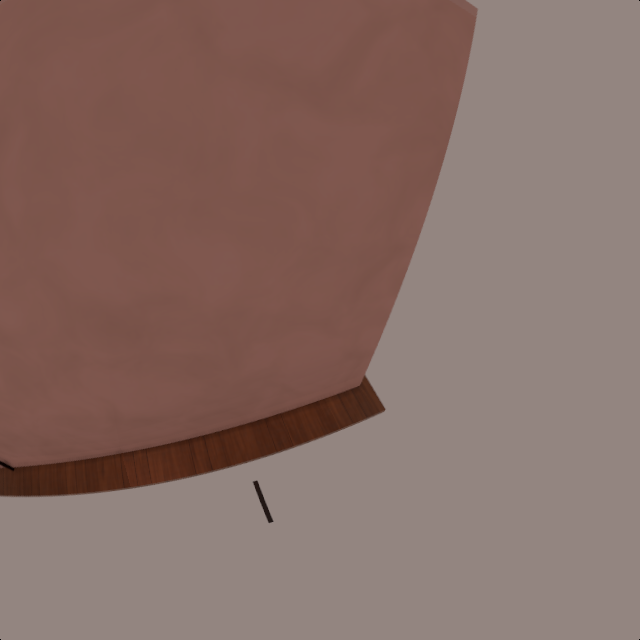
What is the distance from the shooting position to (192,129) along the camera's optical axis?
562 millimetres

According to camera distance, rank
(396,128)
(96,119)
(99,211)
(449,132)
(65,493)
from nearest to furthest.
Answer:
1. (96,119)
2. (99,211)
3. (396,128)
4. (449,132)
5. (65,493)

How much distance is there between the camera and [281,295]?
1.178 metres

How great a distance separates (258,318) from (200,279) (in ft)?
1.168

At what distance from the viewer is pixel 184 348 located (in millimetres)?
1151

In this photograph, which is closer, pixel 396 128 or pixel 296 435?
pixel 396 128

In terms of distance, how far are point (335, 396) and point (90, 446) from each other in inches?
81.98

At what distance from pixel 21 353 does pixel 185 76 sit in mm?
1296

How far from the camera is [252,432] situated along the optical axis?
194.9 centimetres

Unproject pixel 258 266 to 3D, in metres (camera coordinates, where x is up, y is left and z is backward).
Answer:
(0.206, 0.237, -1.015)

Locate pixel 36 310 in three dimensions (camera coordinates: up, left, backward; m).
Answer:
(0.037, 1.093, -0.638)

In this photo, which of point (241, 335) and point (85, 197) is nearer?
point (85, 197)

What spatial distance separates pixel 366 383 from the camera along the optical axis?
2360 millimetres

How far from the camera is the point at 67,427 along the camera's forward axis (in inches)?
44.69

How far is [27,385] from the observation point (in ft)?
2.602

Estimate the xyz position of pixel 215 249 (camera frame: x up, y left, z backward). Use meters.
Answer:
(0.246, 0.365, -0.881)

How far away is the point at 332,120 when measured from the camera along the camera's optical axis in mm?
699

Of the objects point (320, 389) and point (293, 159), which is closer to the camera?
point (293, 159)

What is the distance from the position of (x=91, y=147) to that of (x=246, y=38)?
506 millimetres

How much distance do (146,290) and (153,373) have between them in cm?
52.8

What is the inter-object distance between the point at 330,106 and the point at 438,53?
0.502m

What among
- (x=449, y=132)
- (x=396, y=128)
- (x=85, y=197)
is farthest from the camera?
(x=449, y=132)

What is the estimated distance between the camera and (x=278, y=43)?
1.500 feet
